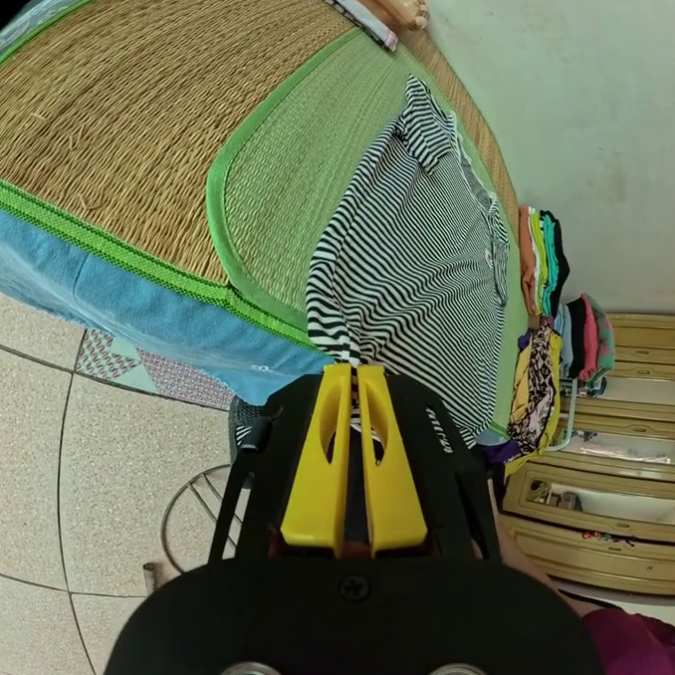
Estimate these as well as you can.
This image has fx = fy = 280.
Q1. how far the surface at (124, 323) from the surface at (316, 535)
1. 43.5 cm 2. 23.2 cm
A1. 2

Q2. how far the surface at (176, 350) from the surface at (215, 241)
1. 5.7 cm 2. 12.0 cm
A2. 2

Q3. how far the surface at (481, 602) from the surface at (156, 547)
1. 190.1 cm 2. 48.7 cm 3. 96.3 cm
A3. 3

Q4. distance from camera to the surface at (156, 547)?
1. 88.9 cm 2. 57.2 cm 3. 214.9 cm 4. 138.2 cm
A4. 2

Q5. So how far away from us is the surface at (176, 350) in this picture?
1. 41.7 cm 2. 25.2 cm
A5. 2

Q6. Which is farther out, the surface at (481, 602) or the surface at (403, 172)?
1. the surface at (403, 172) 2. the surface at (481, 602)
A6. 1

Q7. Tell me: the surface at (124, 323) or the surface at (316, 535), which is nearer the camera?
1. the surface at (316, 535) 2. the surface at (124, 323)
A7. 1

